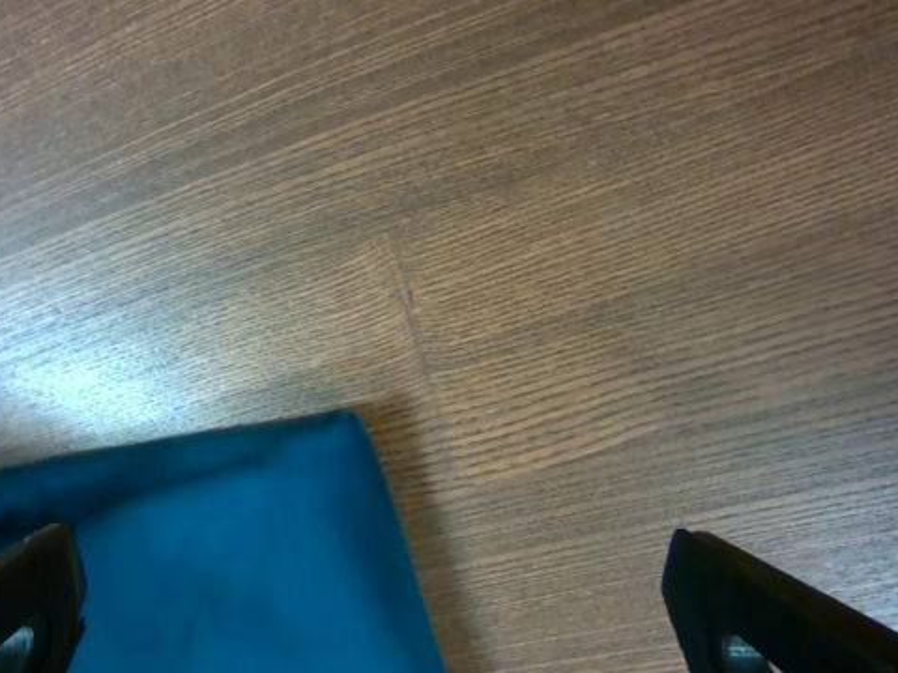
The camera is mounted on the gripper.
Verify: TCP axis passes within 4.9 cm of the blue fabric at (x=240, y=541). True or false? False.
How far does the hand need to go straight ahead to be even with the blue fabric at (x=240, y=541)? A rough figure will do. ~4 in.
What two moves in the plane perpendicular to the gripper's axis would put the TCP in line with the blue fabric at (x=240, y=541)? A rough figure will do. 2 in left, 4 in down.
